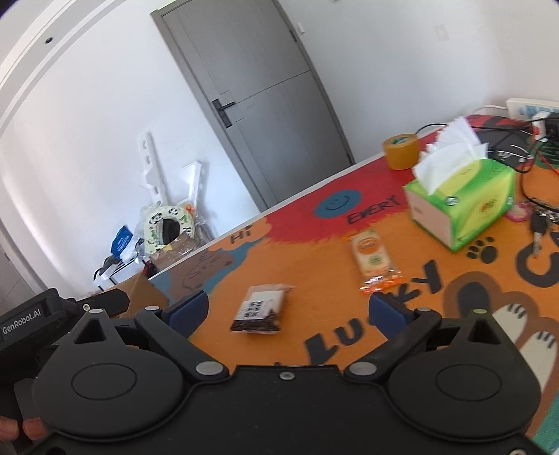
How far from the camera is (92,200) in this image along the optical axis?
174.2 cm

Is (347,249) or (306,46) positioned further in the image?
(306,46)

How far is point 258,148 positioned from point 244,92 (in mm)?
444

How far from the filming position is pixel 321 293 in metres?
0.32

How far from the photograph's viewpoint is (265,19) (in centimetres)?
144.3

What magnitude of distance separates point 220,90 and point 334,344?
1.86 m

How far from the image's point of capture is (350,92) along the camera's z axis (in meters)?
1.38

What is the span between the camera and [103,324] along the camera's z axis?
6.7 cm

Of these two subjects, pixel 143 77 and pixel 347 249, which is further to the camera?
pixel 143 77

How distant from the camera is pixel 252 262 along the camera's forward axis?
0.45 meters

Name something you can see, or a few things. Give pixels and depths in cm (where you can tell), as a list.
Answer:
- power strip (531,107)
- tape roll (400,151): 46.0 cm
- green tissue box (465,203): 23.3 cm
- orange-edged cracker pack (376,259): 28.9 cm

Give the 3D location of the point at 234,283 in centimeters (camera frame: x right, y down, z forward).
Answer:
(-8.7, 8.7, 42.4)

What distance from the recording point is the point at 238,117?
5.726ft

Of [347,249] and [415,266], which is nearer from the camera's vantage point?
[415,266]

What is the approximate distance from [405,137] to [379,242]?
0.992 ft

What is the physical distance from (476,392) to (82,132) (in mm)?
2366

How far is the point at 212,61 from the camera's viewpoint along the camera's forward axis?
5.016ft

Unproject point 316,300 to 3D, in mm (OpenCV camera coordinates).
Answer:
(36, 86, 314)
